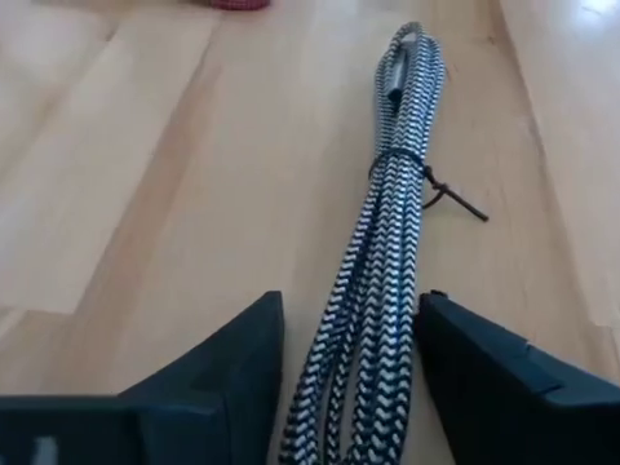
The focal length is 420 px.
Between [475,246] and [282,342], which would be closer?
[282,342]

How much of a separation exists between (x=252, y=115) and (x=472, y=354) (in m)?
0.109

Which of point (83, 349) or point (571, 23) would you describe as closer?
point (83, 349)

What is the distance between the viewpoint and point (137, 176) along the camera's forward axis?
0.437 ft

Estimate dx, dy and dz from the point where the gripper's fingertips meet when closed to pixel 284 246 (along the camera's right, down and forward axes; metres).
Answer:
(-0.019, -0.015, 0.009)

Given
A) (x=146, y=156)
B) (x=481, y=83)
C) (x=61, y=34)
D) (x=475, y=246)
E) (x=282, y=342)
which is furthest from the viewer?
(x=61, y=34)

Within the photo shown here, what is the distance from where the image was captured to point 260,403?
7.7 centimetres

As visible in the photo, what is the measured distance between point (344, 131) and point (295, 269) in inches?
2.24

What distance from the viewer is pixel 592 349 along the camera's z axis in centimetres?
10.0

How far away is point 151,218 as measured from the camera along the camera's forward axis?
0.406 ft

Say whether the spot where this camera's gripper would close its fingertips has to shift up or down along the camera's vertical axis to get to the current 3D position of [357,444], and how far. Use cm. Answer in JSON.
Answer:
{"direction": "down", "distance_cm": 2.2}

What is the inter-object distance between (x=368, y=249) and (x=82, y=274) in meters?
0.077

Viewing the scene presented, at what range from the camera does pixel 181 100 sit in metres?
0.154

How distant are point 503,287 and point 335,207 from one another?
0.051m

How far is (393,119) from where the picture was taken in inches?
5.24

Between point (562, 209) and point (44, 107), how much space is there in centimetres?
17.8

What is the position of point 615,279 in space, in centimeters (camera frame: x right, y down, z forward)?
(8.2, 1.3, 11.1)

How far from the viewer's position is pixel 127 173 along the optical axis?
13.4cm

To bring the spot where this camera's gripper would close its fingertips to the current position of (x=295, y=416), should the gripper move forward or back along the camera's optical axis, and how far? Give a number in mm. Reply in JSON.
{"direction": "back", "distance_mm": 23}

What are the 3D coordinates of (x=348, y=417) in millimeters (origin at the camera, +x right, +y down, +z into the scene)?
(8, 41, 92)

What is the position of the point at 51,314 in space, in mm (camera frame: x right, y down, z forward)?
(-66, 21, 107)

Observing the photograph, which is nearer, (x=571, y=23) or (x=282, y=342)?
(x=282, y=342)

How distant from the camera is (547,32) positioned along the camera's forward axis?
17.9cm

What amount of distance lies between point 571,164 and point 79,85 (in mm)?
178

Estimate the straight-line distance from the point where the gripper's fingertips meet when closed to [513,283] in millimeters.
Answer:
43

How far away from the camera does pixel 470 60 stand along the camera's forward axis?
0.551ft

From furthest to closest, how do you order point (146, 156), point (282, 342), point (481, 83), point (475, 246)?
point (481, 83) > point (146, 156) > point (475, 246) > point (282, 342)
